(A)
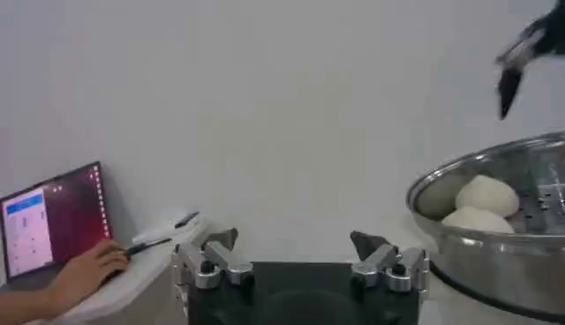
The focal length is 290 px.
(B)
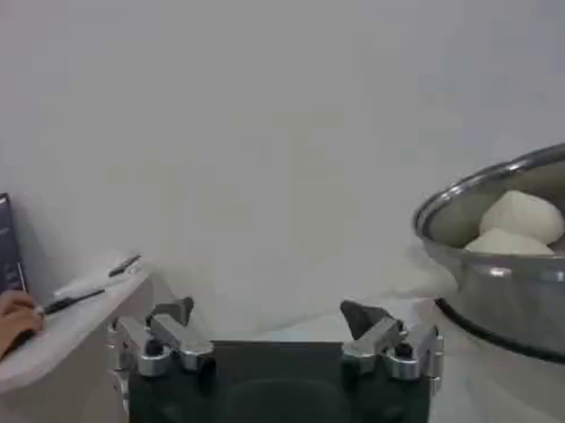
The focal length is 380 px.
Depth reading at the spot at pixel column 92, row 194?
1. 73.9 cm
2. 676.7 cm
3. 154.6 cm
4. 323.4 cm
1

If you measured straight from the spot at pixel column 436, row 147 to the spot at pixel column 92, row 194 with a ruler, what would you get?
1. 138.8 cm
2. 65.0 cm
2

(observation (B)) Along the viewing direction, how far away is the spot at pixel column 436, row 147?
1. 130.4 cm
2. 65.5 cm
2

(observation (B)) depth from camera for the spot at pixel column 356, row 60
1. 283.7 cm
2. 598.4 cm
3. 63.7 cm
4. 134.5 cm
3

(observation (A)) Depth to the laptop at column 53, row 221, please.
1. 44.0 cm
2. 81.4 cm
2

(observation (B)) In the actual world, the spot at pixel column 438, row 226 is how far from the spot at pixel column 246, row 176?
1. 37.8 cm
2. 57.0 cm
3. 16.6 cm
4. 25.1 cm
1

